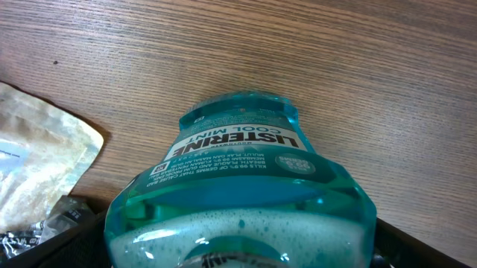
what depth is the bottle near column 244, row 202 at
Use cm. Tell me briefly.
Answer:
Close to 5.9cm.
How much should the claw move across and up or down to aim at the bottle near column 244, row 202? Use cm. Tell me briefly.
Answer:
0.2cm to the right and 3.1cm up, roughly.
